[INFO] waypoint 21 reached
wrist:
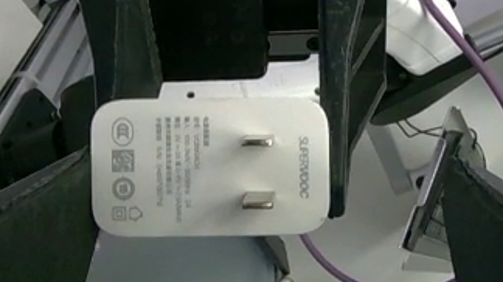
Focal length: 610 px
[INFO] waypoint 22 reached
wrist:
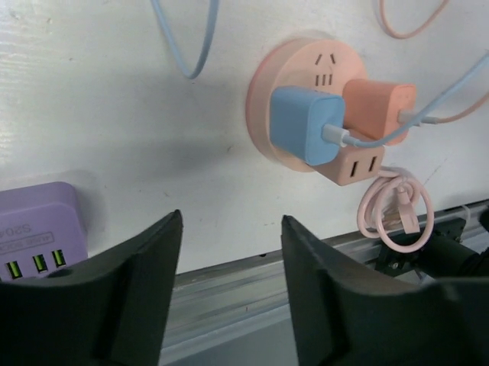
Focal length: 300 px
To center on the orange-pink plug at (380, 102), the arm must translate right.
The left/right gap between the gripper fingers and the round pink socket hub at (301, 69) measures 4.5 centimetres to the right.
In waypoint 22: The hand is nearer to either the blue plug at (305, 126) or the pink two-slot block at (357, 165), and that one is the blue plug.
